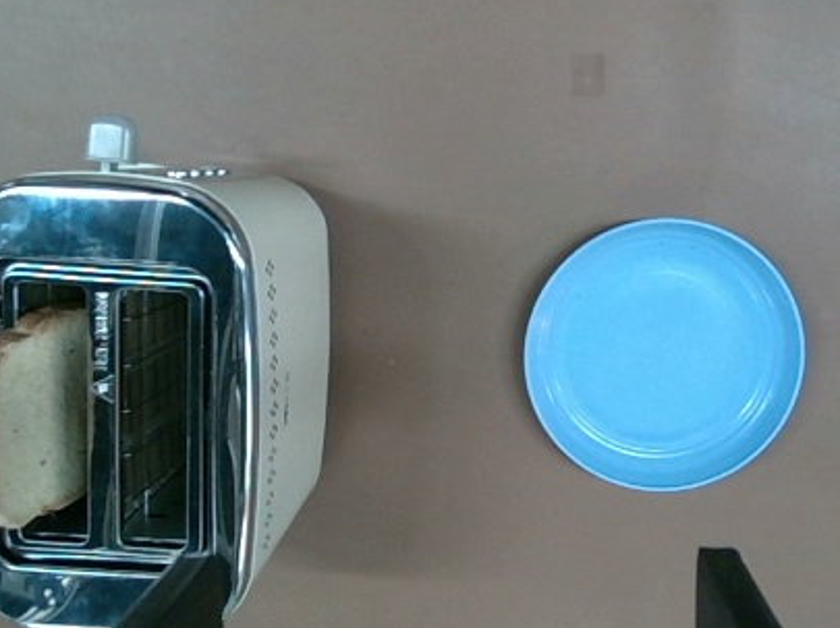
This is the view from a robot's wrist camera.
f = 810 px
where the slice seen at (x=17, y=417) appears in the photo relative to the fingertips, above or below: above
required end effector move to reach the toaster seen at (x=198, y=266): left: 14.8 centimetres; up: 4.1 centimetres; forward: 23.9 centimetres
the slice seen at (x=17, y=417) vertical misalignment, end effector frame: down: 3.0 centimetres
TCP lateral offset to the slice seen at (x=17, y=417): left: 23.0 centimetres
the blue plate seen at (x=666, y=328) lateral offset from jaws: right: 12.0 centimetres
